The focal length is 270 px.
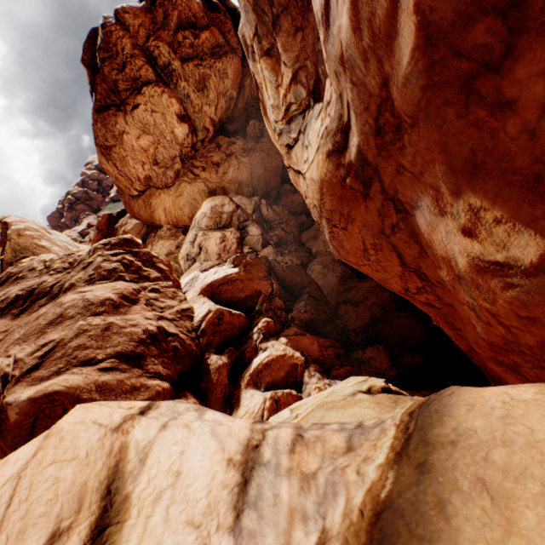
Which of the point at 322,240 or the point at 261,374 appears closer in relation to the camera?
the point at 261,374

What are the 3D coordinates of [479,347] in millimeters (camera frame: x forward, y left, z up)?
(7555, -5725, -2089)

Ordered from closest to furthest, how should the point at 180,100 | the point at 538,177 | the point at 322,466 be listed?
1. the point at 322,466
2. the point at 538,177
3. the point at 180,100

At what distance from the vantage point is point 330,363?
1731cm

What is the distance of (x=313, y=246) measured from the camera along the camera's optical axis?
34.6 meters

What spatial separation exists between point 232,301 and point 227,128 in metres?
27.1

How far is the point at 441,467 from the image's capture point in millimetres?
2092

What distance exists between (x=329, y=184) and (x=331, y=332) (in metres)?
14.5

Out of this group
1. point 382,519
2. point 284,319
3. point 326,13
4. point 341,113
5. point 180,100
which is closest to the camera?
point 382,519

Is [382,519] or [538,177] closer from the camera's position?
[382,519]

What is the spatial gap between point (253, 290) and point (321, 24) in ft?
48.8

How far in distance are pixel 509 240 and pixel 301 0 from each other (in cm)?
937

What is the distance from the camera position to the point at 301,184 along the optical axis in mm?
14742

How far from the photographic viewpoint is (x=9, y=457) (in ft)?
10.8

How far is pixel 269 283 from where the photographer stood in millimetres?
19766

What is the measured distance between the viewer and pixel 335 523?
2.16m

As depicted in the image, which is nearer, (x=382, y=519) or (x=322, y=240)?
(x=382, y=519)

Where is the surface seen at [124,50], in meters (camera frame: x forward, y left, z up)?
(25.95, 14.07, 21.13)

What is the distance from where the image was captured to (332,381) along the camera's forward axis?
52.9 ft

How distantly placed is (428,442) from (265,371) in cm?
1463

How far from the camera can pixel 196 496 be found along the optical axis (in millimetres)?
2662

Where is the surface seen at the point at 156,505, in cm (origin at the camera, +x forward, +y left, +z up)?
(270, 115, -230)

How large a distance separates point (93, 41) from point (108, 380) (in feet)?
119
